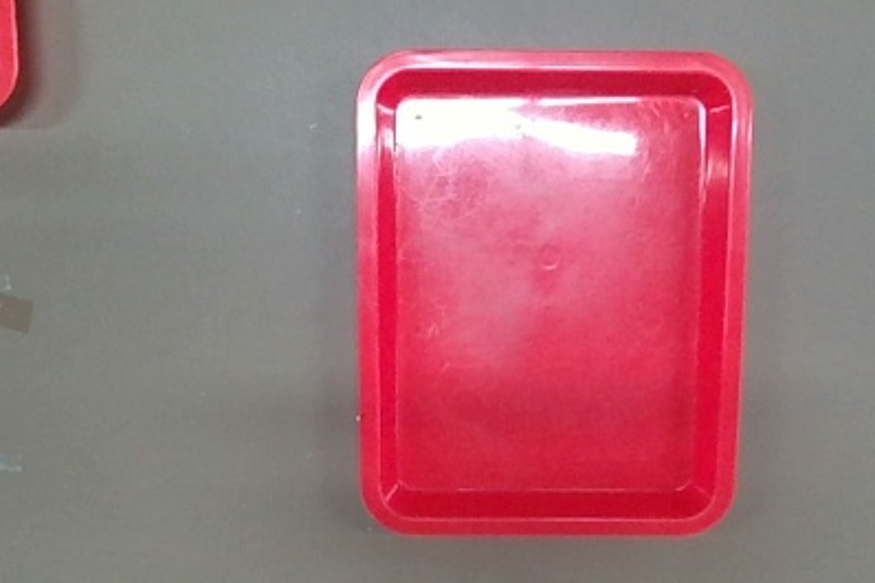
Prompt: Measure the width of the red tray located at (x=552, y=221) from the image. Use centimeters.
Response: 25.8 centimeters

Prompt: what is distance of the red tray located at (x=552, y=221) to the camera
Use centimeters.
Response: 60.0 centimeters

